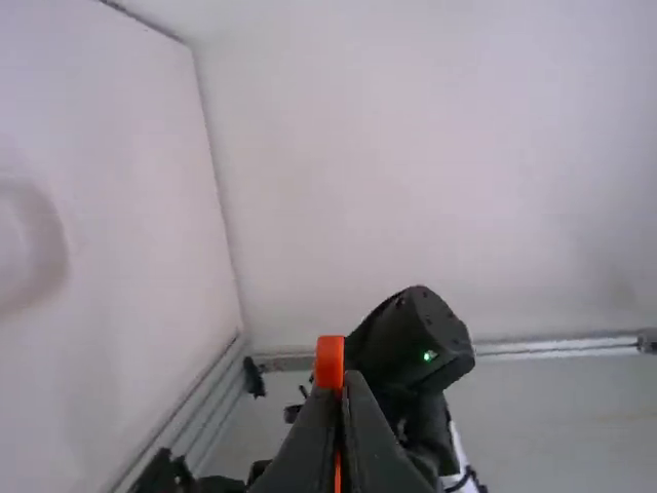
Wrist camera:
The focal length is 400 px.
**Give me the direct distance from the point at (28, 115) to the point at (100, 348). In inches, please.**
12.1 inches.

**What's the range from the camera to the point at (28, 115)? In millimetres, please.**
471 millimetres.

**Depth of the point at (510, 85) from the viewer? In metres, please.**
0.840 metres.

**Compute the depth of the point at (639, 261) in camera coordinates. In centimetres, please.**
88.1 centimetres.

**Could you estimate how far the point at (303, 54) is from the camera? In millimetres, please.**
881 millimetres.

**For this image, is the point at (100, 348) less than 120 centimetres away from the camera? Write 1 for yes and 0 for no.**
1

